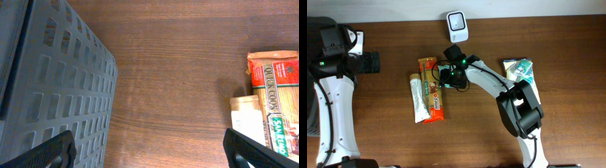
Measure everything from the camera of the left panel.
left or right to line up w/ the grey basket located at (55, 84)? left
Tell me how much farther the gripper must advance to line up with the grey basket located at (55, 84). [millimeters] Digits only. 75
